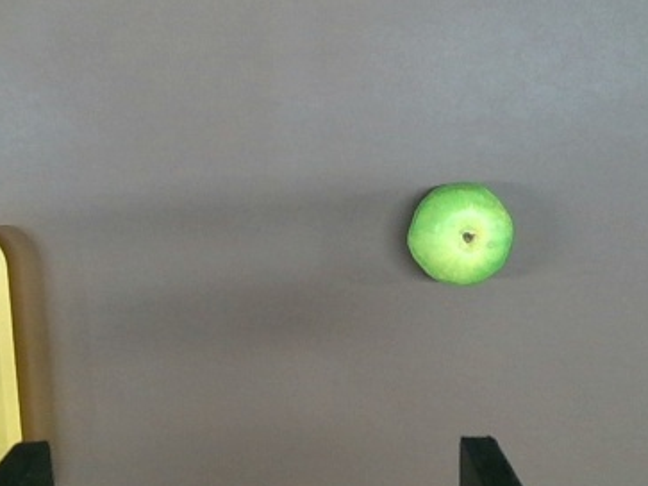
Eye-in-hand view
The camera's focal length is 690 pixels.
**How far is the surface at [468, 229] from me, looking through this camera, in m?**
Maybe 0.498 m.

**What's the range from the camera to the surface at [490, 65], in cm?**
Approximately 54.1 cm.

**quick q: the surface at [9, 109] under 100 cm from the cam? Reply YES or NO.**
YES

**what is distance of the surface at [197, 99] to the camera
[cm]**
57.8 cm, roughly.

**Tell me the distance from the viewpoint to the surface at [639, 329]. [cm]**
I'd say 56.0 cm.

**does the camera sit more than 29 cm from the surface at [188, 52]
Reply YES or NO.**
YES

